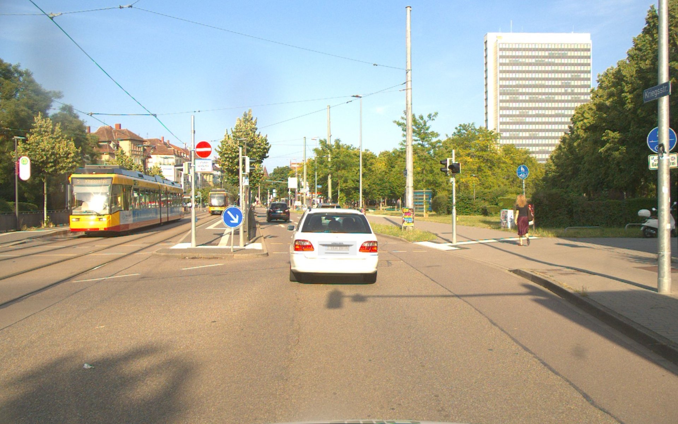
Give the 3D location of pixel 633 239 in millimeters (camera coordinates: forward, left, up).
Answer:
(20144, -10200, -1051)

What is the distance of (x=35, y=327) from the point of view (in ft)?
22.9

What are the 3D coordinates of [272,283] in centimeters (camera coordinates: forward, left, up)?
(1094, 138, -137)

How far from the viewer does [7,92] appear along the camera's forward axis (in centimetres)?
4834

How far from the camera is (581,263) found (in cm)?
1304

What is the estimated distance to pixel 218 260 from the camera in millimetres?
15385

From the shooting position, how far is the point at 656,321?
683 cm

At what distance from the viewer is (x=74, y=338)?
638cm

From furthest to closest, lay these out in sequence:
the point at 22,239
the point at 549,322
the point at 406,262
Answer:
the point at 22,239 → the point at 406,262 → the point at 549,322

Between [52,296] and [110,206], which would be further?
[110,206]

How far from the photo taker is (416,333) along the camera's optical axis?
6.86 meters

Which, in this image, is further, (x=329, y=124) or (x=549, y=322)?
(x=329, y=124)

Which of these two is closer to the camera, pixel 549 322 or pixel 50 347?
pixel 50 347

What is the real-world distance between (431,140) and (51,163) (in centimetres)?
2814

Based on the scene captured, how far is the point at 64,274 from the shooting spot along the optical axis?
12268 mm

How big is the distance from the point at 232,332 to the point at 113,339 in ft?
4.35

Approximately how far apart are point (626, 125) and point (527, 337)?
3446 centimetres

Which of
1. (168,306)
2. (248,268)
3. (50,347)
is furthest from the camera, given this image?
(248,268)

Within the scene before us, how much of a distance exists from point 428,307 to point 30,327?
536 cm

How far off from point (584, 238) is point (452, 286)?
11.8 meters

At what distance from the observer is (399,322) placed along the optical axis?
7455mm

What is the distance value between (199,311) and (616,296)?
240 inches

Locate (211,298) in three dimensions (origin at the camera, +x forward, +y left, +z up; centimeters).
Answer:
(914, 213, -137)
